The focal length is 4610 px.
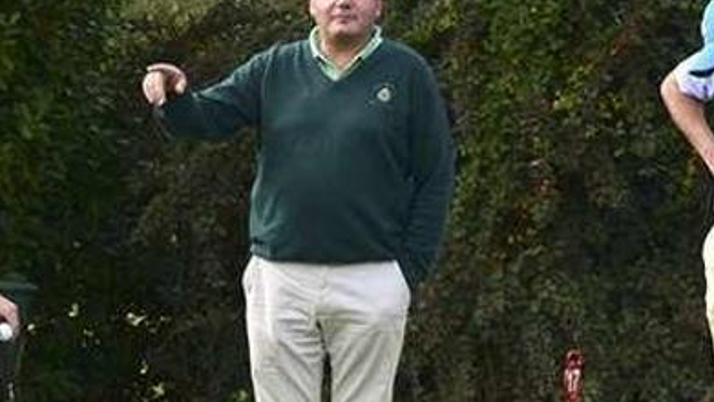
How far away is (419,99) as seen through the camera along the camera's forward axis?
1394cm

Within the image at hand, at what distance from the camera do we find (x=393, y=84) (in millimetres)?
13885

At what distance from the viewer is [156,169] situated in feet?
98.6

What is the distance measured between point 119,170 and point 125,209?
343 millimetres

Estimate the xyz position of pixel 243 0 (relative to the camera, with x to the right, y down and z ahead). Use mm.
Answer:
(-788, -1392, 32083)

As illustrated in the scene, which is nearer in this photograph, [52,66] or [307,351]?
[307,351]

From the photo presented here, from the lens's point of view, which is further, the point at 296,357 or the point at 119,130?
the point at 119,130

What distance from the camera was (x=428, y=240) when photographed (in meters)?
14.0

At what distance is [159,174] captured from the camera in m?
30.0

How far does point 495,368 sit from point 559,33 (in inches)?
92.8

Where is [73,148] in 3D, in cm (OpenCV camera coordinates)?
(-180, -33, 2919)

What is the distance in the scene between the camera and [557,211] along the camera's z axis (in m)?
28.3

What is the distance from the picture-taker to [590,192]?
28.2 meters

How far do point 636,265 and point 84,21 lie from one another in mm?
3889

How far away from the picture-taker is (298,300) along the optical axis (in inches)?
545

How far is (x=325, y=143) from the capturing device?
45.1 ft

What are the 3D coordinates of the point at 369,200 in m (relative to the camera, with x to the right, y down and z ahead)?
(0.04, 0.00, 13.77)

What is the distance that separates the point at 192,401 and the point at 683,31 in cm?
504

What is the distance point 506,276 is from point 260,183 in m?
14.5

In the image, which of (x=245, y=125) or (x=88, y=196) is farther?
(x=88, y=196)

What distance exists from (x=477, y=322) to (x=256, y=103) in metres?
14.4
